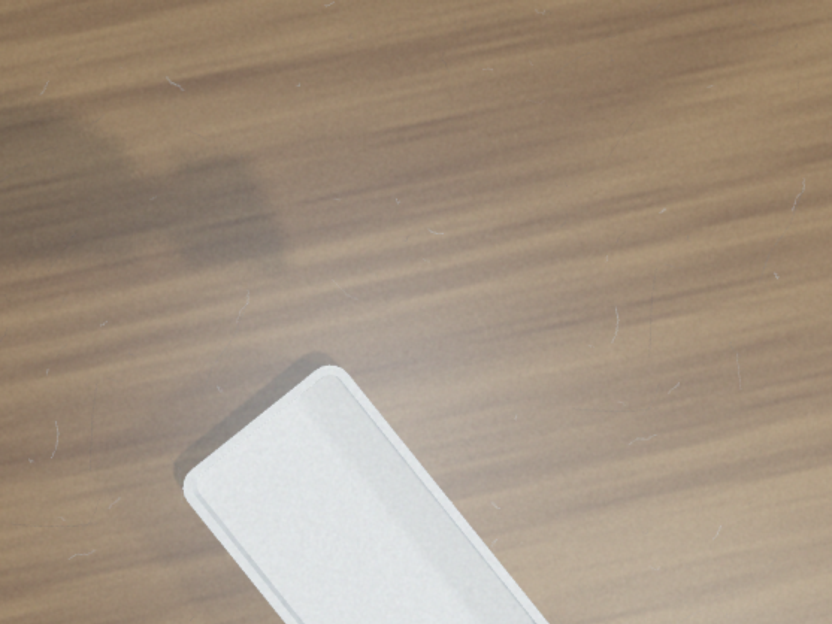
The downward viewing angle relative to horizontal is 86 deg.
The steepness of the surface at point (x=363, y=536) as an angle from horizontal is 0 deg.
